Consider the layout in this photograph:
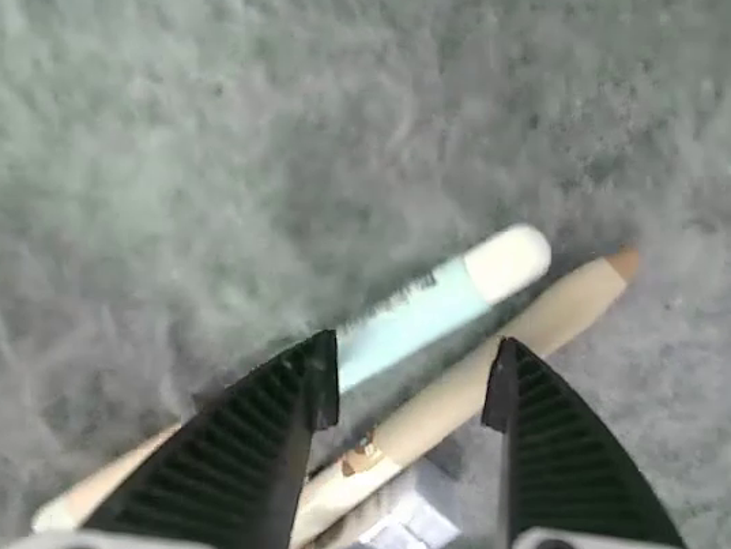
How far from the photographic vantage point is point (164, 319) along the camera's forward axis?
13.9 cm

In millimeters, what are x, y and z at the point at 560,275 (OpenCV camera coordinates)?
(40, 0, 126)

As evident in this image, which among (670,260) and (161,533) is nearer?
(161,533)

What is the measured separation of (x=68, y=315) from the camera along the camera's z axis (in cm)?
14.1

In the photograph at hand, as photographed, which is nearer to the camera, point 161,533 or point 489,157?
point 161,533

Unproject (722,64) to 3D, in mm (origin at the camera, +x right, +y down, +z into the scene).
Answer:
(64, -37, 107)

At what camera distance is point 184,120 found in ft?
0.397

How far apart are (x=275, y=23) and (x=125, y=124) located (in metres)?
0.036

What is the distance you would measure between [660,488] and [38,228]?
5.93 inches

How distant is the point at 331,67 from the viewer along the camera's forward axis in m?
0.114

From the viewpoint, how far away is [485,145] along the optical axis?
11.6cm

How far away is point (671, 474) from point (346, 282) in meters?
0.088

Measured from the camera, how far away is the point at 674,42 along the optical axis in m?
0.106

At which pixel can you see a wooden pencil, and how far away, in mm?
[526, 337], 129 mm

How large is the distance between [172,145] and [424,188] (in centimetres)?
5.1

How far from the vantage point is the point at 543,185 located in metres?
0.118

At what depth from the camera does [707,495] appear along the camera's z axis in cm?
14.2
